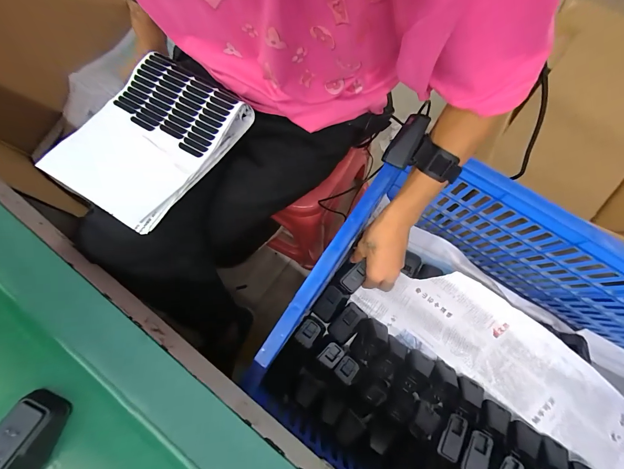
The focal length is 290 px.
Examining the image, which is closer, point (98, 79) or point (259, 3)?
point (259, 3)

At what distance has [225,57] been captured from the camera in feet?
1.221

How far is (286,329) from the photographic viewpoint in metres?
0.374

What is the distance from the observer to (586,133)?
84.8 cm

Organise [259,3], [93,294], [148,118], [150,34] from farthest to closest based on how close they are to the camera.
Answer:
[150,34]
[148,118]
[93,294]
[259,3]

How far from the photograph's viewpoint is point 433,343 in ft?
1.644

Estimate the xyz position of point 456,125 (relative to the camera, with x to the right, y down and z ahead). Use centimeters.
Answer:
(17.0, -12.8, 34.6)

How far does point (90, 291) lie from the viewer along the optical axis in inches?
12.30

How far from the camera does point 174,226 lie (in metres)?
0.360

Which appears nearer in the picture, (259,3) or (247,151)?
(259,3)

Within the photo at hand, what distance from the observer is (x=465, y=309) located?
0.509m

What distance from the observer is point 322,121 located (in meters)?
0.419

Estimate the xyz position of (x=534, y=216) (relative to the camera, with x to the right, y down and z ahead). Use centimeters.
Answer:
(31.6, -2.5, 41.7)

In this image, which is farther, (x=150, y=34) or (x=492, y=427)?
(x=150, y=34)

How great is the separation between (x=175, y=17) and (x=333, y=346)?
0.491 m

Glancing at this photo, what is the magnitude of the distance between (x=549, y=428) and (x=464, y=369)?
5.51 inches

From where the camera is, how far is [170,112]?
38.0 centimetres

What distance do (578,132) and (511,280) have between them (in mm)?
605

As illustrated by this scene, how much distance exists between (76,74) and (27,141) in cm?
21.2

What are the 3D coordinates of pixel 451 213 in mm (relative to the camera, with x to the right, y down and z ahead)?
(256, -38, 539)

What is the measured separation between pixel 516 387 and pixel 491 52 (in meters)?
0.492

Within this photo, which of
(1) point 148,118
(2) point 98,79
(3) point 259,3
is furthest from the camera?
(2) point 98,79

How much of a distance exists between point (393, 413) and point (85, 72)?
42.33 inches
